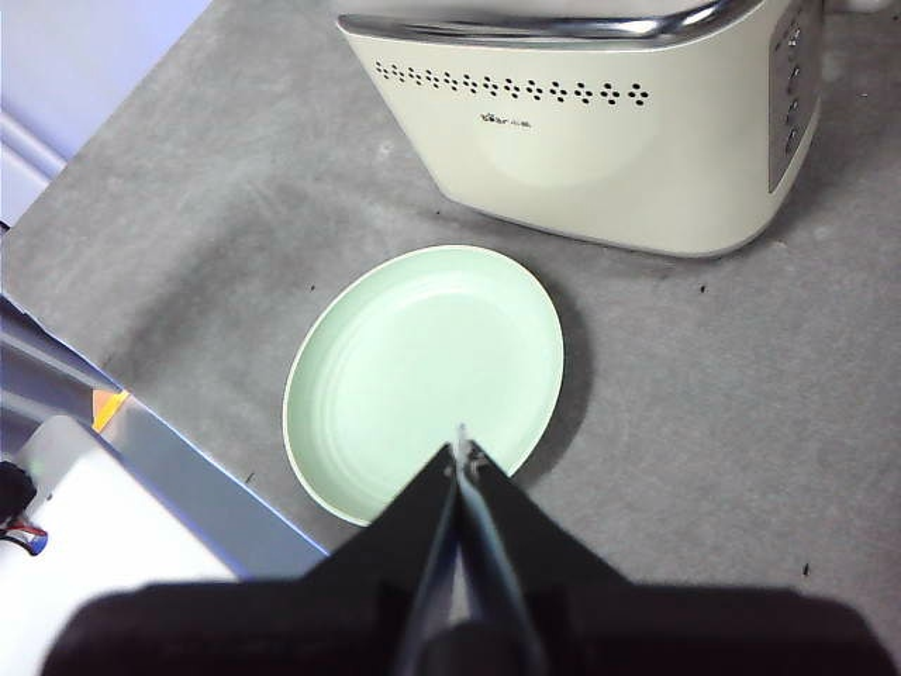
Relative to the plate at [442, 341], is the toaster at [637, 133] on the left or the right in the image?
right
Considering only the vertical axis of the image, is the plate at [442, 341] down or up from the toaster at [637, 133]?
down
